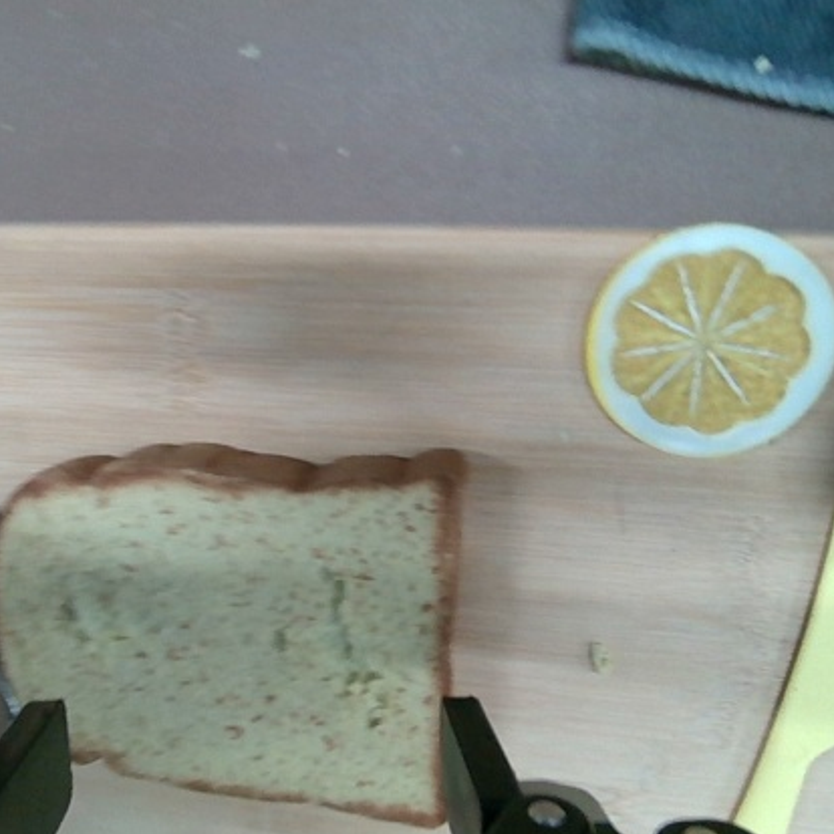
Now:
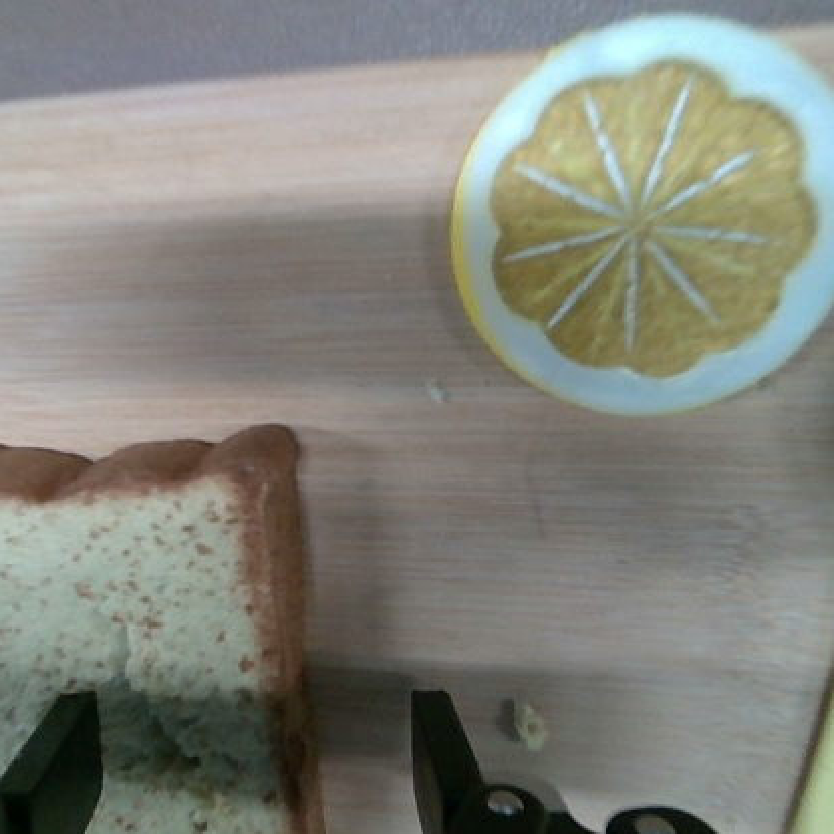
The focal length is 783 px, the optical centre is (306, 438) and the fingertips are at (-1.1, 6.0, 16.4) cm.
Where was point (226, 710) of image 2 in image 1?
[407, 638]
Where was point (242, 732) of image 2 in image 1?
[416, 653]
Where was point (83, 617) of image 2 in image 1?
[315, 572]
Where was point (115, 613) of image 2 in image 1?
[339, 569]
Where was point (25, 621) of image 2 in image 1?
[271, 573]
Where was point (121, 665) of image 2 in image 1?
[337, 606]
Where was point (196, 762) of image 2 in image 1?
[378, 675]
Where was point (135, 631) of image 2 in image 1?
[352, 582]
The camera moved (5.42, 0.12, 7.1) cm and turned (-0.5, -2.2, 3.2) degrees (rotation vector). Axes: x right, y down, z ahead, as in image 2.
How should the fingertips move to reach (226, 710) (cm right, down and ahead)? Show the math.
In image 1: (407, 638)
Lens distortion: small
With the camera's turn undone = (407, 638) rotated by (0.5, 2.2, -3.2) degrees = (448, 625)
Disparity in x = 448 − 226 = 222 px
Pixels from centre = 448 − 306 = 142 px
Depth = (focal length × move right − pixels from centre × move ahead) ÷ disparity = (783 × 5.42 − 142 × 7.1) ÷ 222 = (4243.86 − 1008.2) ÷ 222 = 3235.66 ÷ 222 = 14.6 cm
Right of the camera = (x − centre x) × depth ÷ focal length = (226 − 306) × 14.6 ÷ 783 = -1.5 cm
Down from the camera = (y − centre y) × depth ÷ focal length = (710 − 438) × 14.6 ÷ 783 = 5.1 cm
From the fingertips = (right, down, depth) − fingertips = (-1.5, 5.1, 14.6) − (-1.1, 6.0, 16.4) = (-0.4, -0.9, -1.8) cm
Between the fingers? maybe
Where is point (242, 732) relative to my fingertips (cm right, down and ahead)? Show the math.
In image 1: (416, 653)
Lens distortion: small
With the camera's turn undone = (416, 653) rotated by (0.5, 2.2, -3.2) degrees = (458, 640)
Disparity in x = 458 − 242 = 216 px
Pixels from centre = 458 − 306 = 152 px
Depth = (focal length × move right − pixels from centre × move ahead) ÷ disparity = (783 × 5.42 − 152 × 7.1) ÷ 216 = (4243.86 − 1079.2) ÷ 216 = 3164.66 ÷ 216 = 14.7 cm
Right of the camera = (x − centre x) × depth ÷ focal length = (242 − 306) × 14.7 ÷ 783 = -1.2 cm
Down from the camera = (y − centre y) × depth ÷ focal length = (732 − 438) × 14.7 ÷ 783 = 5.5 cm
From the fingertips = (right, down, depth) − fingertips = (-1.2, 5.5, 14.7) − (-1.1, 6.0, 16.4) = (-0.1, -0.5, -1.7) cm
Between the fingers? yes
